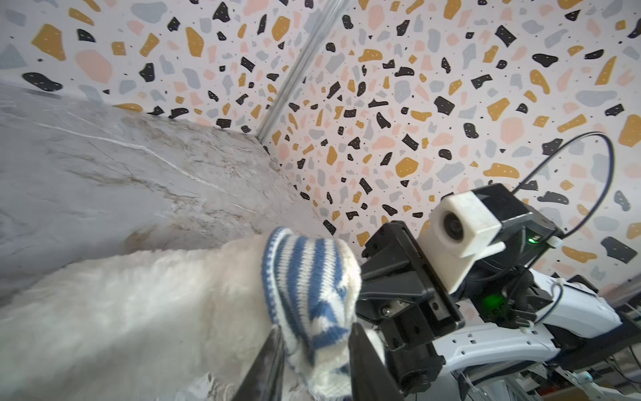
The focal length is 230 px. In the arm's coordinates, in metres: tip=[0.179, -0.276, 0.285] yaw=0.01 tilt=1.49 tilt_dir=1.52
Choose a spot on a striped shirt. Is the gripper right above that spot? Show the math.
Striped shirt: pixel (304, 277)
Where the gripper would land: below the image
Gap right in the image ≈ 0.001 m
Gap up in the image ≈ 0.042 m
Image right, in the arm's axes = (cos(yaw), sin(yaw)) = (cos(0.01), sin(0.01)) = (1.000, 0.010)
Image up, in the arm's axes = (-sin(yaw), cos(yaw)) = (-0.010, 1.000)
Move = gap right × image right + gap up × image up = 0.001 × (1.000, 0.010) + 0.042 × (-0.010, 1.000) = (0.001, 0.042) m
Target = tip + move = (0.179, -0.276) + (0.001, 0.042) = (0.180, -0.234) m
Distance to move = √(0.001² + 0.042²) = 0.042 m
Lined up (within 0.02 m)? 0.042 ≥ 0.02, so no
